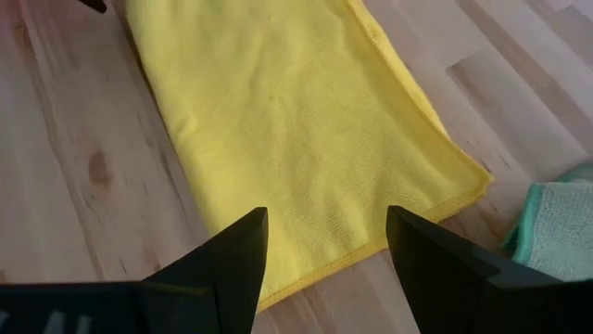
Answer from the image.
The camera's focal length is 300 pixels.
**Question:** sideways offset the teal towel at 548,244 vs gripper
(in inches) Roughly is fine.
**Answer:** right: 5

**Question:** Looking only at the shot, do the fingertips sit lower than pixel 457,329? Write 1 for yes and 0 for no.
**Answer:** 0

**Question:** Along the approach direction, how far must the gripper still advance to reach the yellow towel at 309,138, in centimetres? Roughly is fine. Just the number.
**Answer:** 13

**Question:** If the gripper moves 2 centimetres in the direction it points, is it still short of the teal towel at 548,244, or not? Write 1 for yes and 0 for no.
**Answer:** 1

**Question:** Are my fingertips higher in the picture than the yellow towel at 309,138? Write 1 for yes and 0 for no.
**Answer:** 0

